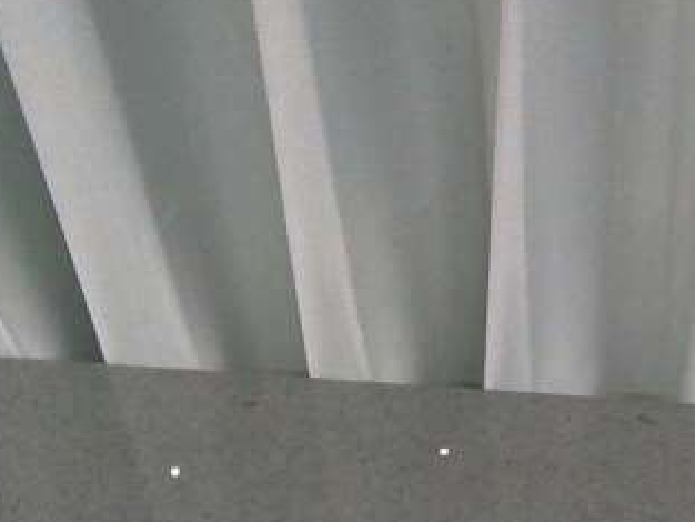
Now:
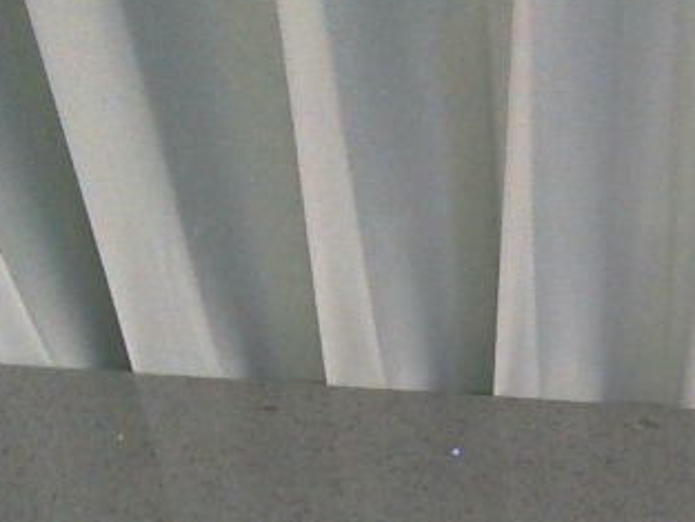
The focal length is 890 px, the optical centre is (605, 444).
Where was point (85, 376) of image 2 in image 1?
[54, 368]
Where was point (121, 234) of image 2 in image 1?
[87, 220]
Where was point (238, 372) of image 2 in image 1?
[215, 364]
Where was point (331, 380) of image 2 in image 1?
[314, 373]
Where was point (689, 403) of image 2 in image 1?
[689, 397]
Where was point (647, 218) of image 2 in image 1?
[645, 205]
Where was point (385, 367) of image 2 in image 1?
[369, 359]
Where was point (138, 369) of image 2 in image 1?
[110, 361]
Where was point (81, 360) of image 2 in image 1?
[50, 351]
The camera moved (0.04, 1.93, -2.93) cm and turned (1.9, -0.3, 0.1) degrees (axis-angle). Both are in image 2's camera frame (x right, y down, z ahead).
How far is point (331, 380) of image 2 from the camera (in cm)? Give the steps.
Same point in image 1: (314, 373)
Lens distortion: small
Without the rotation = (314, 373) rotated by (-1.9, 0.3, -0.1) degrees = (320, 403)
Shift in y = 403 - 380 = 23 px
Pixels from centre = 403 - 444 = -41 px
Depth = (focal length × move down - pixels from centre × move ahead) / shift = (890 × 1.93 - (-41) × (-2.93)) / 23 = (1717.7 - 120.13) / 23 = 1597.57 / 23 = 69.5 cm
